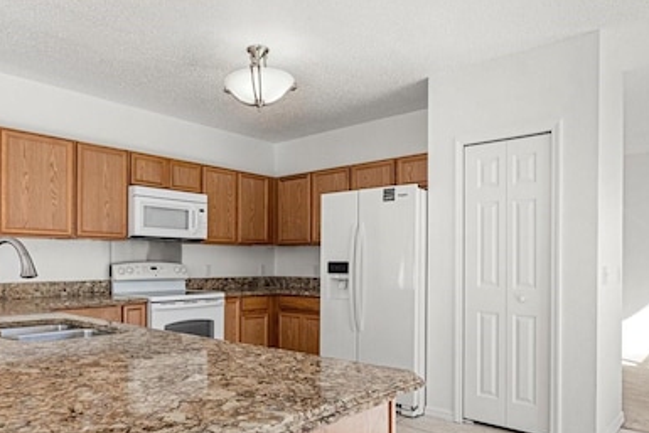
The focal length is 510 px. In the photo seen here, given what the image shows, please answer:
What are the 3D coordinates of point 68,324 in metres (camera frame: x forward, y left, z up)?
(2.19, 1.17, -0.49)

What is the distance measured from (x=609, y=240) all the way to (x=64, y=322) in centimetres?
324

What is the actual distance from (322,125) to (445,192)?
6.28 feet

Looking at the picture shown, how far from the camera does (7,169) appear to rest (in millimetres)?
3354

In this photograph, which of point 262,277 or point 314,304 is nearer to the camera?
point 314,304

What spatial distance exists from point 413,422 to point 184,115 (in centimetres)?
339

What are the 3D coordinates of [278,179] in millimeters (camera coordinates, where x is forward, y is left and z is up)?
(5486, 506, 389)

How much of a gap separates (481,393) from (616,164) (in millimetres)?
1769

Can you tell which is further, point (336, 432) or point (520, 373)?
point (520, 373)

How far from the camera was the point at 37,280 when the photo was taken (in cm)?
375

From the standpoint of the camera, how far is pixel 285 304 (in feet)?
16.0

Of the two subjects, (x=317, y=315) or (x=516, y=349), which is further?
(x=317, y=315)

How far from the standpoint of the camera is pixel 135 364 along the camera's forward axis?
1.21m

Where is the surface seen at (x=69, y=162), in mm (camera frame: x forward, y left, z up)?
(3712, 1924, 405)

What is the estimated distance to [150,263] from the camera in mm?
4388

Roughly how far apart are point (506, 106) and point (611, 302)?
1.45 metres

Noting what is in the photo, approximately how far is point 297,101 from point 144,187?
151 centimetres

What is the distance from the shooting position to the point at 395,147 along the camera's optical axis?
5049mm

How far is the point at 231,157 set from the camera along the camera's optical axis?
550 cm

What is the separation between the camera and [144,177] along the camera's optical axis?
4.21 meters

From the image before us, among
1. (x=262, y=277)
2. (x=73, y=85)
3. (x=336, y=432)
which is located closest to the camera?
(x=336, y=432)

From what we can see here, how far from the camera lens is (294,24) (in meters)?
3.05

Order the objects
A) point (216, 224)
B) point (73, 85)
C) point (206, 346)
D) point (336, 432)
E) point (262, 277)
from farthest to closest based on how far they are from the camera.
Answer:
1. point (262, 277)
2. point (216, 224)
3. point (73, 85)
4. point (206, 346)
5. point (336, 432)
